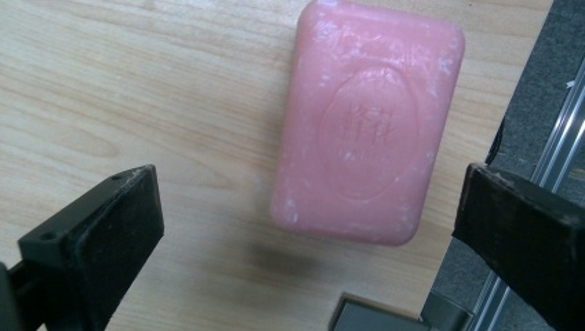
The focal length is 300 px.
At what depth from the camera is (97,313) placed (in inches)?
2.41

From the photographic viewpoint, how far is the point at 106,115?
0.120m

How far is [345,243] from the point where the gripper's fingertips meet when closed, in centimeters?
3.8

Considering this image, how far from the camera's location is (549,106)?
765 millimetres

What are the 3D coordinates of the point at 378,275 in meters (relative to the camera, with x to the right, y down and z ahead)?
(0.040, 0.050, 0.137)

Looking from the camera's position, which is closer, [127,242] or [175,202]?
[127,242]

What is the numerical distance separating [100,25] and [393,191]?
123 millimetres

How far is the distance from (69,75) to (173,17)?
4.7 centimetres

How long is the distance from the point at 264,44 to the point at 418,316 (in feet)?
0.461

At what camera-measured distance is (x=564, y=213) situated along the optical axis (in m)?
0.061

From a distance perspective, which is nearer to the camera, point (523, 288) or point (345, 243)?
point (523, 288)

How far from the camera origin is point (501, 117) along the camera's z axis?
0.406ft

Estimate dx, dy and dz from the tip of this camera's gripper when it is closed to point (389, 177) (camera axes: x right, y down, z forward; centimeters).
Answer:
(2.3, -0.3, -1.5)

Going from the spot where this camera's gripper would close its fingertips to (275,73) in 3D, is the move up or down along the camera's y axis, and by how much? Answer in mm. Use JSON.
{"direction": "up", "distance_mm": 42}

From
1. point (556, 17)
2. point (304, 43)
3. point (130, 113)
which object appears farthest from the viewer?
point (556, 17)

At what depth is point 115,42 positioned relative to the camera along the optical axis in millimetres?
114

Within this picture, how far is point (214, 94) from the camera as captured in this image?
119 mm

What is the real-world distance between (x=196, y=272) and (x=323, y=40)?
110mm

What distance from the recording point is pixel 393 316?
138mm

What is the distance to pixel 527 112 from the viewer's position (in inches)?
30.22

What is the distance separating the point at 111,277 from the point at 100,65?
0.088 m

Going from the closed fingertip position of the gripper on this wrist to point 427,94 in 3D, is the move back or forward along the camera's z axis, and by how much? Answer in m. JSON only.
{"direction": "back", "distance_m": 0.020}

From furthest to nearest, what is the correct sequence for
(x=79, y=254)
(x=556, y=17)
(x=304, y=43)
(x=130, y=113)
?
1. (x=556, y=17)
2. (x=130, y=113)
3. (x=304, y=43)
4. (x=79, y=254)

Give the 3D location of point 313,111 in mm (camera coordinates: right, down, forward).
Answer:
(7, -17, 93)

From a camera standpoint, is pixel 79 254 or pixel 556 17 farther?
pixel 556 17

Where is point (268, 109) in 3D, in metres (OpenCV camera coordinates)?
(-0.009, -0.022, 0.120)
